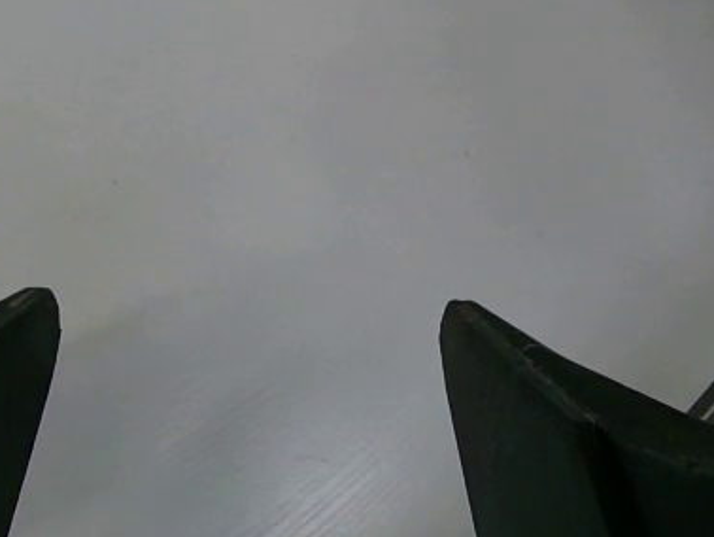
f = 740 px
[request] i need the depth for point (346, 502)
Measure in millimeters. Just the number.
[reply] 323
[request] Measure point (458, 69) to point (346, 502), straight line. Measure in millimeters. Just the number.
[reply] 243
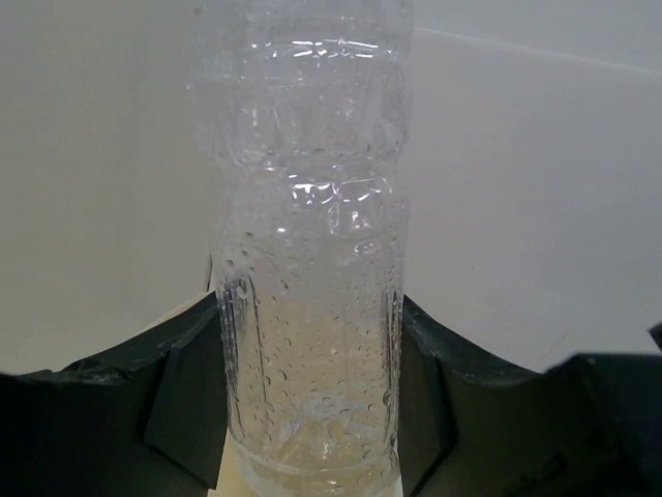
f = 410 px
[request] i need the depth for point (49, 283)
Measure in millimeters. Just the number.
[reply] 414
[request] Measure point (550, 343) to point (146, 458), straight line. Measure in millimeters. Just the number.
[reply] 491
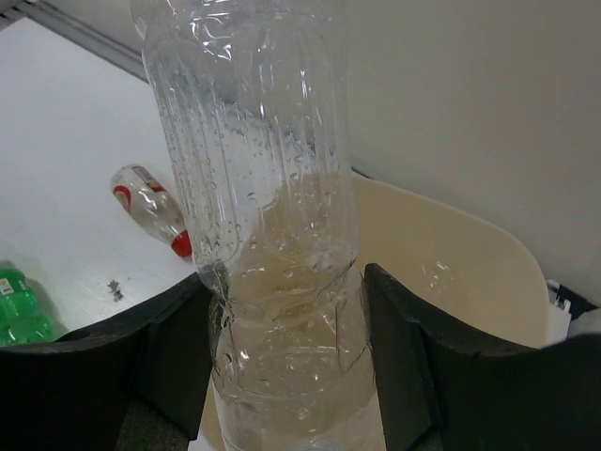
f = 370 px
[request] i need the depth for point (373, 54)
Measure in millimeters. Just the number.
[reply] 422
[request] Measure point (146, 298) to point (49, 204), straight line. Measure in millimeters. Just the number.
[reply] 216
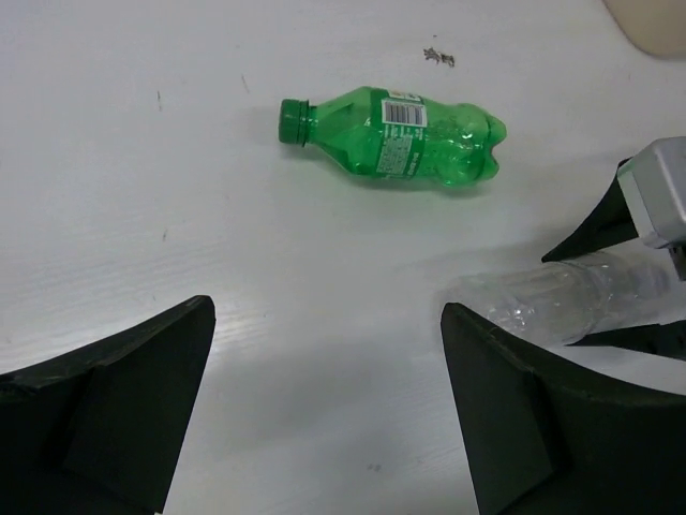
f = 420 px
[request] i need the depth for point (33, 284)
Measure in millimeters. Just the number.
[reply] 261
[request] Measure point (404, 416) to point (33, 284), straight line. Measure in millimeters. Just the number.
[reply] 257
